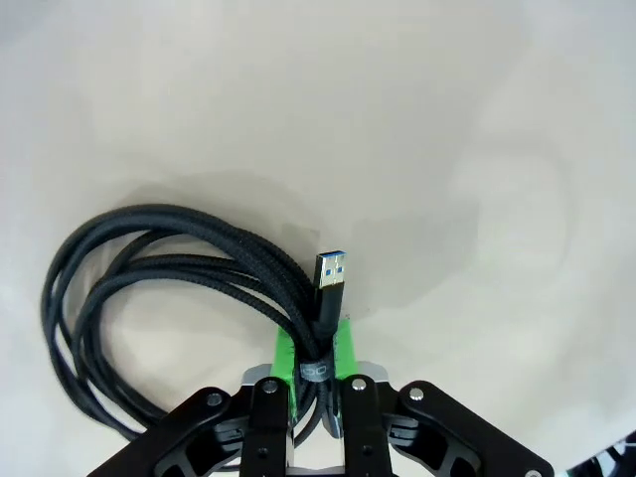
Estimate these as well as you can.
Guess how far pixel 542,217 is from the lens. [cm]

Its depth is about 14.9 centimeters.

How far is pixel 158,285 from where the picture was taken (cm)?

Approximately 13.8 centimeters.

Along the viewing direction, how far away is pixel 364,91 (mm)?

I'd say 120 millimeters.

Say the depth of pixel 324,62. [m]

0.115 meters, roughly.

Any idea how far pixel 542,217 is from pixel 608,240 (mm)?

The distance is about 65 millimeters.

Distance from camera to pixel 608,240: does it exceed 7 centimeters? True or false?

true

